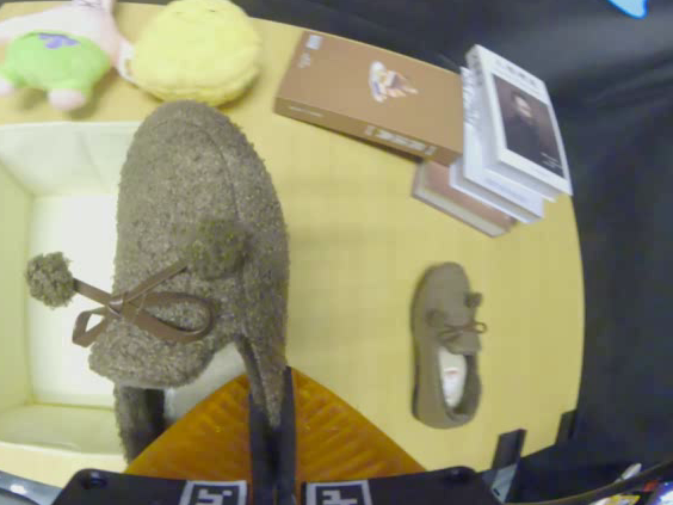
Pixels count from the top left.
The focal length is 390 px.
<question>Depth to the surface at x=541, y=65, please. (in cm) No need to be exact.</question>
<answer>About 71 cm.</answer>
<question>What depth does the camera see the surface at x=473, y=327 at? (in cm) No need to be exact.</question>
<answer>It's roughly 41 cm from the lens.</answer>
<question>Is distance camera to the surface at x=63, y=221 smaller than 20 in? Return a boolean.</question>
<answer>True</answer>
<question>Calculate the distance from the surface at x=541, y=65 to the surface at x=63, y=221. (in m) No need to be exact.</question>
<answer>Somewhere around 0.97 m.</answer>
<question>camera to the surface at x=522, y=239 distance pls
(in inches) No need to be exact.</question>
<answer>Roughly 23 in.</answer>
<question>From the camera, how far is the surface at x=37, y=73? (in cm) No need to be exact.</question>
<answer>29 cm, roughly.</answer>
